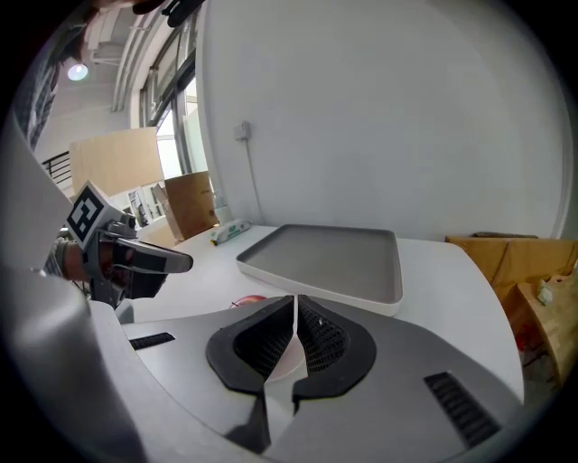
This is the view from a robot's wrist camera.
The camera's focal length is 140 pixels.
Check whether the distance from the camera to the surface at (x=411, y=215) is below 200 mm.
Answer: No
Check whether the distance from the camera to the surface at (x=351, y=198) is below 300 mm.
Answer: No
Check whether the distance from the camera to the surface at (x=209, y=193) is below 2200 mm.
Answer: Yes
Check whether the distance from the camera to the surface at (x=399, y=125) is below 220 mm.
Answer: No
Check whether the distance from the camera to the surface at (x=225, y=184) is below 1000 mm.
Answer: Yes
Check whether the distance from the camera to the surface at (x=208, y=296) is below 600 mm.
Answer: Yes
